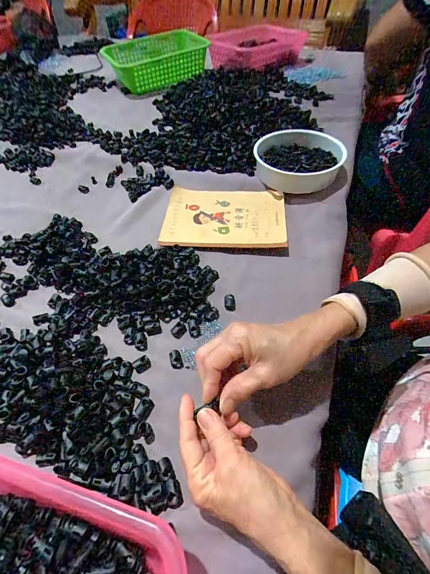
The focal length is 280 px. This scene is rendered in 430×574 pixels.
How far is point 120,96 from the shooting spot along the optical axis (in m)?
0.831

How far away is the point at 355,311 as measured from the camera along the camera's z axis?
278mm

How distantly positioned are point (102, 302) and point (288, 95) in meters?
0.776

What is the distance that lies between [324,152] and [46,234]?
20.94 inches

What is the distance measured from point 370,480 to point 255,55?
3.527 feet

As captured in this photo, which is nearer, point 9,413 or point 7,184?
point 9,413

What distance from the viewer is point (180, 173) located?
0.578 meters

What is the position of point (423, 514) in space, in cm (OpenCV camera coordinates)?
(17.8, 19.4, 23.8)

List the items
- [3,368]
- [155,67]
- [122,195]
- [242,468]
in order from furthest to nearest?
1. [155,67]
2. [122,195]
3. [3,368]
4. [242,468]

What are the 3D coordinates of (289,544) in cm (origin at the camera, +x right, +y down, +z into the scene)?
(5.2, 18.0, 19.5)

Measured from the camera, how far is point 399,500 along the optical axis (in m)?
0.263

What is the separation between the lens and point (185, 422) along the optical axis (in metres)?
0.256

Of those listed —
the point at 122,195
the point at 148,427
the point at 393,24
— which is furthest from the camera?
the point at 393,24

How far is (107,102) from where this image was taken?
0.836 meters

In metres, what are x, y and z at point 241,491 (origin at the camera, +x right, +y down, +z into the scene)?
(0.020, 0.154, 0.210)

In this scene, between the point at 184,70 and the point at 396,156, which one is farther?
the point at 184,70

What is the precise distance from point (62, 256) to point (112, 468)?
31.1 cm

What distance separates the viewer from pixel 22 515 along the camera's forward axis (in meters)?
0.247

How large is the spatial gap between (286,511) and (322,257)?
34.6 cm

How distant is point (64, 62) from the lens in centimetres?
99.2

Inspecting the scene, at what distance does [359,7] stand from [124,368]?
2644 millimetres

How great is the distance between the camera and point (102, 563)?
0.715 feet

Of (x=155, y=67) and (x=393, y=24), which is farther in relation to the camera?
(x=155, y=67)
